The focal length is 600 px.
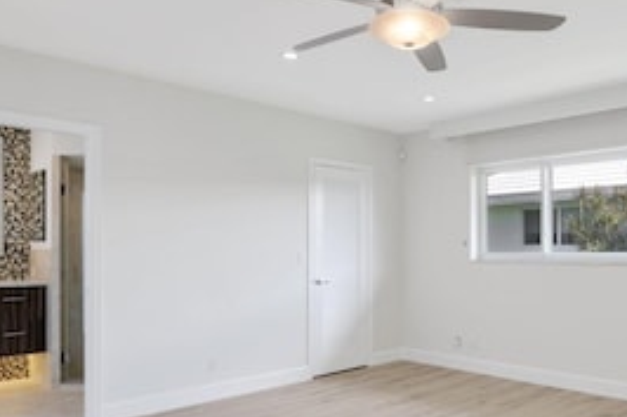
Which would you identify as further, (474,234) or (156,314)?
(474,234)

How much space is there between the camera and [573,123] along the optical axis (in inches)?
195

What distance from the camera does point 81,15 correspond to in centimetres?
356

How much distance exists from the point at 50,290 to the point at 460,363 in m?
3.92

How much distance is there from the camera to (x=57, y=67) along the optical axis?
14.4 ft

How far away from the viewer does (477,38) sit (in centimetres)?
359

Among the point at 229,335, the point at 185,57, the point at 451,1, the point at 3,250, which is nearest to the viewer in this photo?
the point at 451,1

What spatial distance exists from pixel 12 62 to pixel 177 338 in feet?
7.17

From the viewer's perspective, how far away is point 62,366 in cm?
580

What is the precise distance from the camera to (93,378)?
435cm

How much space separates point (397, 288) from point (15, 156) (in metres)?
3.98

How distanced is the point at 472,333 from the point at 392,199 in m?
1.69

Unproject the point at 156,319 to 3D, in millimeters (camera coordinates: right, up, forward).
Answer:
(-1131, -855, 4645)

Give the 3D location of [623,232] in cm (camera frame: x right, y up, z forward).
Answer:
(263, -21, 472)

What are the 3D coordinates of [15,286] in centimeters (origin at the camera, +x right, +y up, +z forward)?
(-257, -72, 565)

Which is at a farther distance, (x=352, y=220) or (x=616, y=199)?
(x=352, y=220)

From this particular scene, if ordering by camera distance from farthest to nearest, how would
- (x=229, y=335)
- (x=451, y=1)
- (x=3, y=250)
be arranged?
1. (x=3, y=250)
2. (x=229, y=335)
3. (x=451, y=1)

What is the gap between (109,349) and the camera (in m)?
4.40

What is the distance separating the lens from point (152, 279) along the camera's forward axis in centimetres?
466

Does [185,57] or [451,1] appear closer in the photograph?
[451,1]

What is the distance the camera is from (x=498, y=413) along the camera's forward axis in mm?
4227

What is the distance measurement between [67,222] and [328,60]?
10.4ft

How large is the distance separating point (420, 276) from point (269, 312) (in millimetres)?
1836
